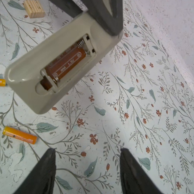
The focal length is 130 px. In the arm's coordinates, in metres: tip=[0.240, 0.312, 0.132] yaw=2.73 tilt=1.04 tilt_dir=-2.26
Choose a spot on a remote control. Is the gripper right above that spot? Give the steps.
Remote control: at (44, 69)
Going straight down, the gripper lands at: (52, 157)
Gap right in the picture ~ -0.039 m
Gap up in the picture ~ 0.055 m
Picture right, in the arm's axes = (cos(yaw), sin(yaw)) = (cos(2.73), sin(2.73)) = (-0.916, 0.400)
Picture up, in the arm's axes = (-sin(yaw), cos(yaw)) = (-0.400, -0.916)
Move = gap right * picture right + gap up * picture up = -0.039 * (-0.916, 0.400) + 0.055 * (-0.400, -0.916) = (0.014, -0.066) m
New position = tip + move = (0.240, 0.312) + (0.014, -0.066) = (0.254, 0.246) m
Distance to move = sqrt(0.014**2 + (-0.066)**2) = 0.067 m
Lined up (within 0.02 m)? 0.067 >= 0.02, so no
